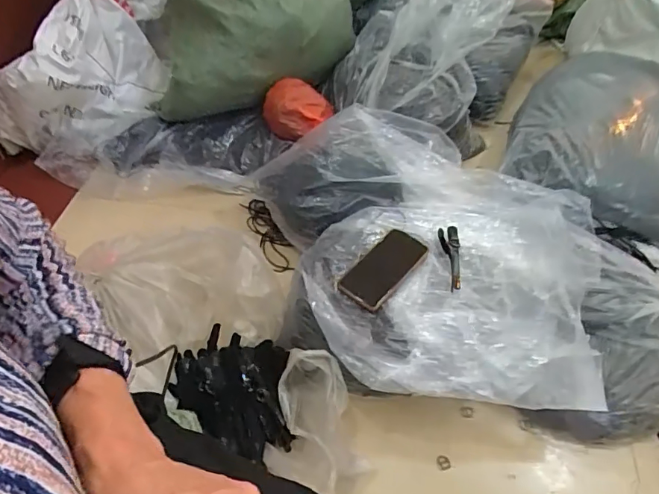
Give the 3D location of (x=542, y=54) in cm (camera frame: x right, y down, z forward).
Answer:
(75.3, -68.5, 172.1)

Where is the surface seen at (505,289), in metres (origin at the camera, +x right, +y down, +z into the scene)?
(0.267, 0.066, 0.736)

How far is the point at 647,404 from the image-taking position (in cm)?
79.0

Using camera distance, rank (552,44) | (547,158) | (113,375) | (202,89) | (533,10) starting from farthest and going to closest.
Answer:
(552,44) > (533,10) > (202,89) > (547,158) > (113,375)

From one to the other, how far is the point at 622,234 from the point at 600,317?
0.911ft

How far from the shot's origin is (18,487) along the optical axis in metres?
0.165

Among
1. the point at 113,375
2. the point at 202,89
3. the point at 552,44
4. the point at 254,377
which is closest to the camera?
the point at 113,375

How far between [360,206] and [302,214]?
4.65 inches

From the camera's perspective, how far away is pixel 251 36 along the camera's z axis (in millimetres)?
1023

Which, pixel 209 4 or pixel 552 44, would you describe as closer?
pixel 209 4

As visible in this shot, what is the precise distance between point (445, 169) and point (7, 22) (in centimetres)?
112.1

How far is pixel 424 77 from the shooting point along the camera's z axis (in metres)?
1.173

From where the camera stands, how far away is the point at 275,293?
0.803 metres

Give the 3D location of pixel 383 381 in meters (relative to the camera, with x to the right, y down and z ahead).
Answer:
(0.078, 0.200, 0.701)

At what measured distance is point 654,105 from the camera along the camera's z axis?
1.246 metres

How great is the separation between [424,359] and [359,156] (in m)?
0.441

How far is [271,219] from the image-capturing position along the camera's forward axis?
106.8 cm

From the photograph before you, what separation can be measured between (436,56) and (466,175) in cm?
48.7

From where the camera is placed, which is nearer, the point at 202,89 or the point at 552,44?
the point at 202,89

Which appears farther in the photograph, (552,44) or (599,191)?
(552,44)

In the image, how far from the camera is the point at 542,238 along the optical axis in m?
0.885

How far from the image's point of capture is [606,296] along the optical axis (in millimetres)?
848

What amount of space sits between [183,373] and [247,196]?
1.525 ft
